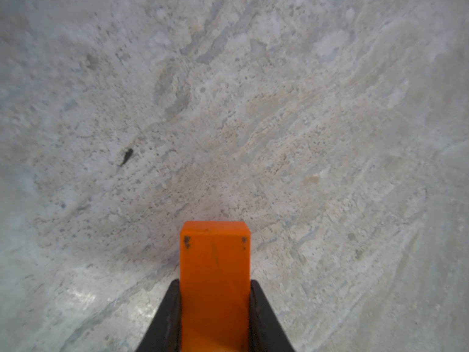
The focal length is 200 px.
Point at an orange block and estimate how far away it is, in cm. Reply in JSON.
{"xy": [214, 282], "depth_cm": 8.2}
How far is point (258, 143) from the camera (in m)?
0.113
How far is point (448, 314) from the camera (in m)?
0.159
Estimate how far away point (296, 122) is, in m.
0.117
